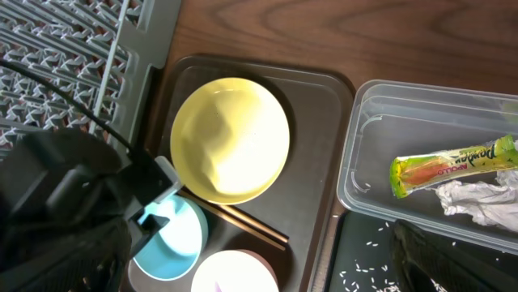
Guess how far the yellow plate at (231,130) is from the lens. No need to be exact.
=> around 40 centimeters
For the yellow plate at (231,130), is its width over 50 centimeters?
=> no
